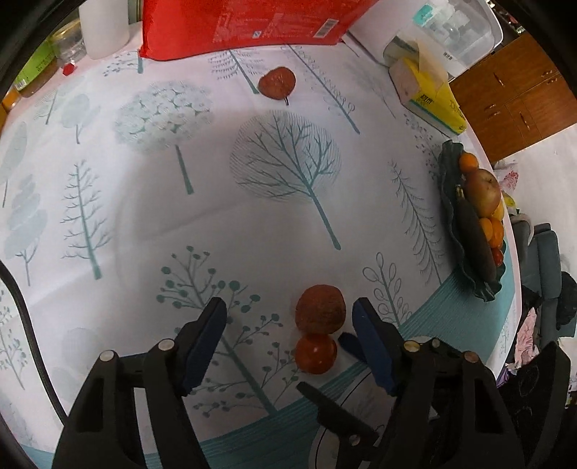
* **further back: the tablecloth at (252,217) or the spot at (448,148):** the spot at (448,148)
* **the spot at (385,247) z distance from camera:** 18 cm
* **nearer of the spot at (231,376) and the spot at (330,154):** the spot at (231,376)
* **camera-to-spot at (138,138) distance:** 13 cm
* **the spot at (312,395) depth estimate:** 14 cm
